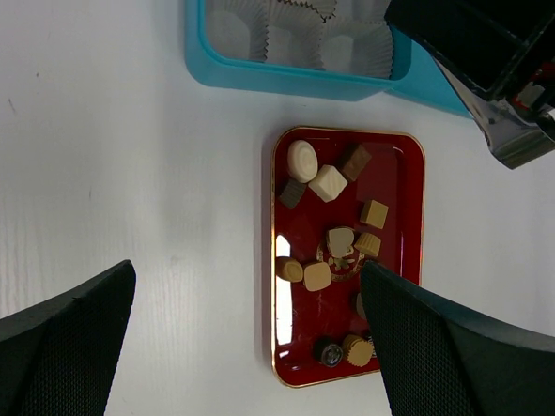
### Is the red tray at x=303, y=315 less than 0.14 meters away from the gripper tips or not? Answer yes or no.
No.

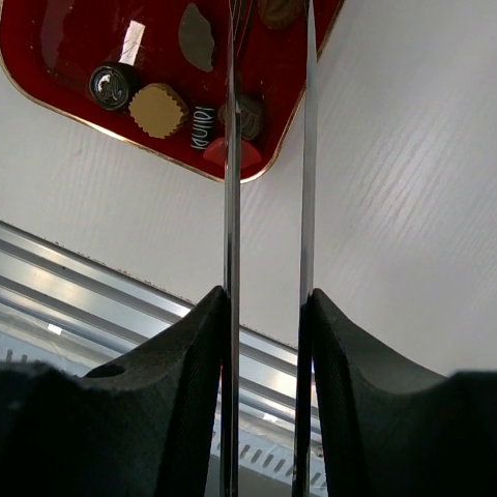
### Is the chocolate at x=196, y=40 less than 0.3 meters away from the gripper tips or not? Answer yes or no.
Yes.

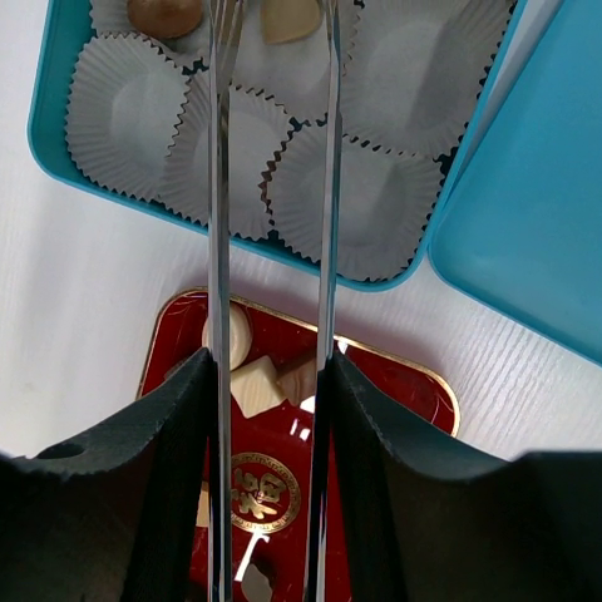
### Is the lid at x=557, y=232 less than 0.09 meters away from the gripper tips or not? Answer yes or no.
No.

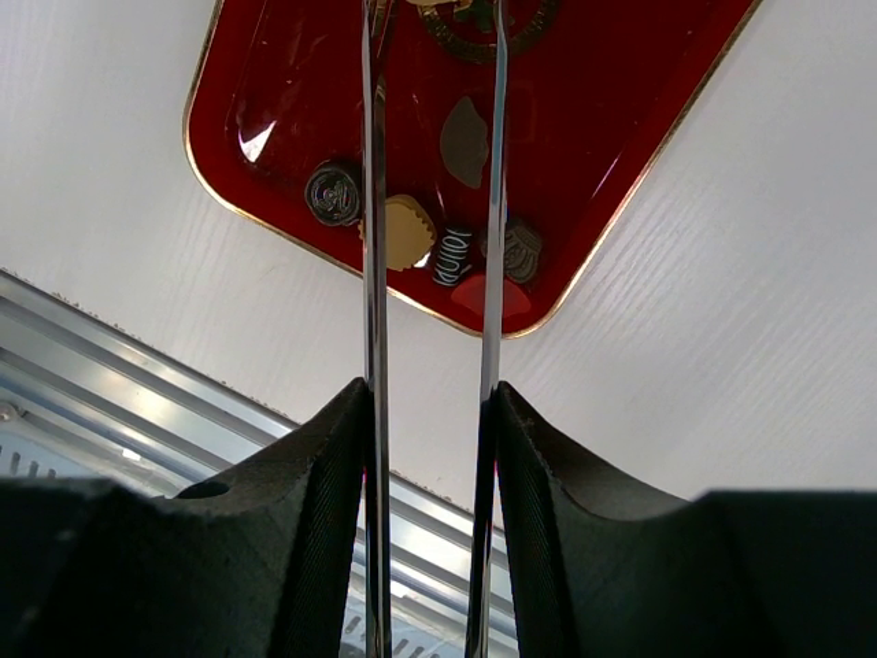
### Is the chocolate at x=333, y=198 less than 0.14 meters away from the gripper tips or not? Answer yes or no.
Yes.

